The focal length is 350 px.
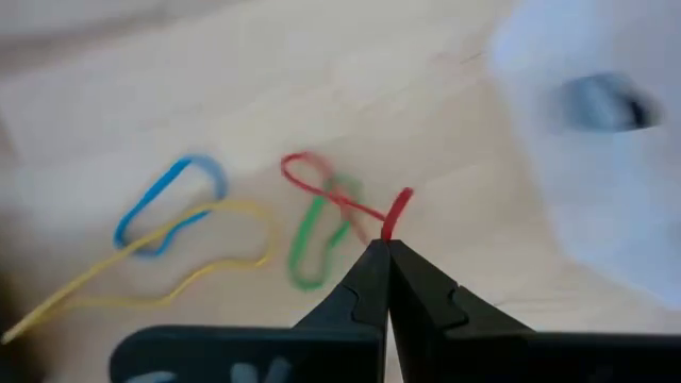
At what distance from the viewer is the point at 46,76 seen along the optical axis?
0.624 feet

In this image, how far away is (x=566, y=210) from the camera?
0.785 feet

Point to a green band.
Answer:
(317, 236)

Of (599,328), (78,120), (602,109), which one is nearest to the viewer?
(78,120)

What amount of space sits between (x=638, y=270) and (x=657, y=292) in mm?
24

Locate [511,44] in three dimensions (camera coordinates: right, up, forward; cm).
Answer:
(11.0, 9.9, 22.5)

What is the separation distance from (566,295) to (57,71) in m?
0.355

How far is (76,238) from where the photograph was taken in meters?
0.199

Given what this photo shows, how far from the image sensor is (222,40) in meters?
0.201

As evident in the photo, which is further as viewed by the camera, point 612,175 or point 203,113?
point 612,175

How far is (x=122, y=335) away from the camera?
20.7 cm

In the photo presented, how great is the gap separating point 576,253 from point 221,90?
0.262 m

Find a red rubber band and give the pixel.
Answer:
(341, 199)

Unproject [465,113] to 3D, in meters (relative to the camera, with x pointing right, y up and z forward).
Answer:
(0.080, 0.054, 0.225)

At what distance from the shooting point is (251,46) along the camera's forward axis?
204 millimetres

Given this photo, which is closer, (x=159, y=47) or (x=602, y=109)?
(x=159, y=47)

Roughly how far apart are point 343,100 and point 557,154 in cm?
15.1

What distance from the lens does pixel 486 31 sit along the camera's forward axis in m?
0.222

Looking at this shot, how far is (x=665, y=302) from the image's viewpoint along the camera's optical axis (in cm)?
25.8
